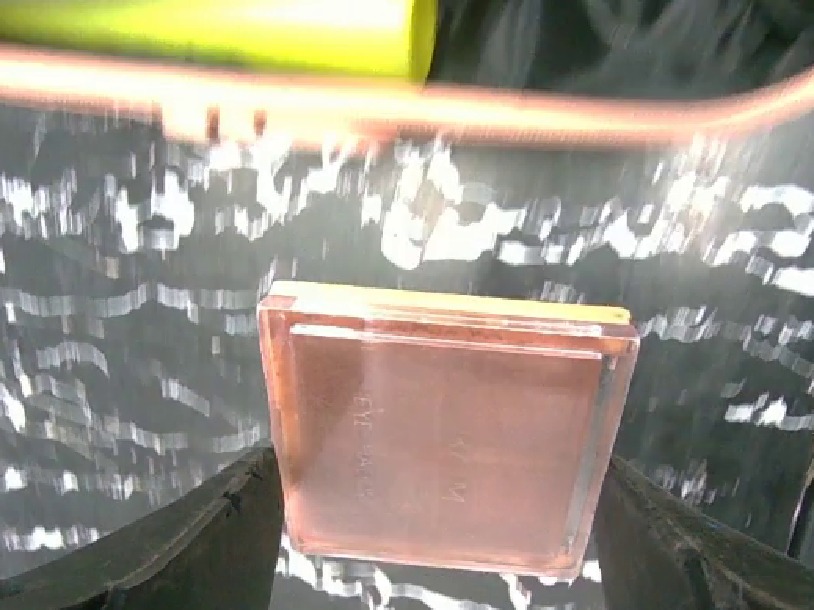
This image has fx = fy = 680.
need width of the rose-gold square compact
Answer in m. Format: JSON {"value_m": 0.068}
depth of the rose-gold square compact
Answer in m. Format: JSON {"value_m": 0.130}
